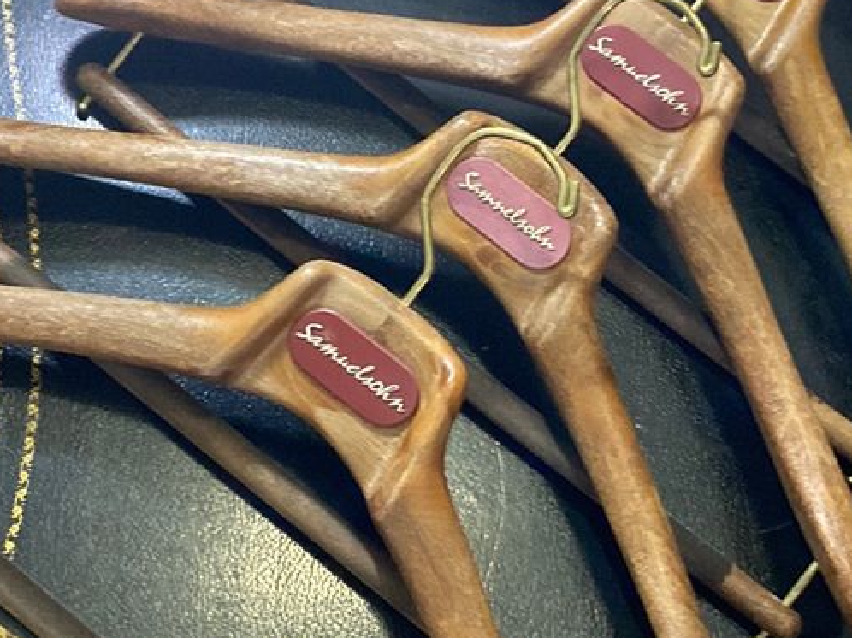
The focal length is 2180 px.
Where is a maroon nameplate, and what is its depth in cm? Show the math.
Location: (353, 368)
Edges: (295, 322), (411, 414)
Size in the image = √((411 - 295)² + (414 - 322)²) = 148 px
Real size ≈ 6.1 cm
Depth = focal length · real size / size in the image = 2180 · 6.1 / 148 = 89.9 cm
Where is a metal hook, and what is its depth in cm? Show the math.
Location: (445, 168)
Edges: (401, 296), (548, 146)
Size in the image = √((548 - 401)² + (296 - 146)²) = 210 px
Real size ≈ 8.9 cm
Depth = focal length · real size / size in the image = 2180 · 8.9 / 210 = 92.4 cm
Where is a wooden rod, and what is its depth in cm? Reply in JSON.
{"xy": [298, 508], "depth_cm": 94.2}
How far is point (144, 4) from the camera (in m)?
1.01
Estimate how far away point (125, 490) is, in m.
0.97
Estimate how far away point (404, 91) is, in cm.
105.0
